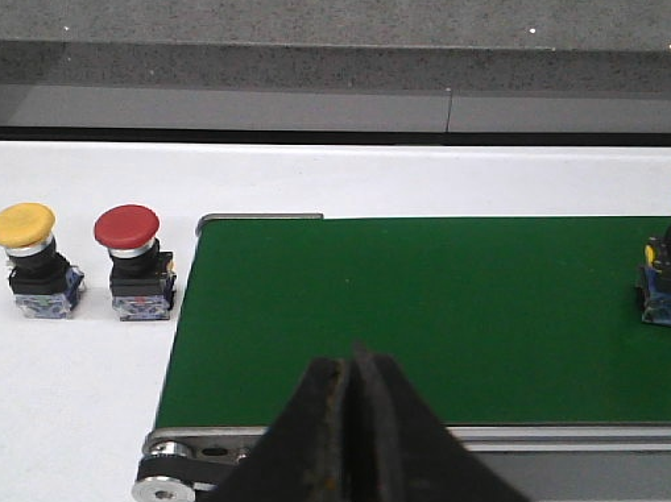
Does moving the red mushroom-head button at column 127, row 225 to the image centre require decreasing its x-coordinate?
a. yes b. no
b

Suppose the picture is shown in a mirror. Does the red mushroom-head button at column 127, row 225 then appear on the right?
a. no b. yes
b

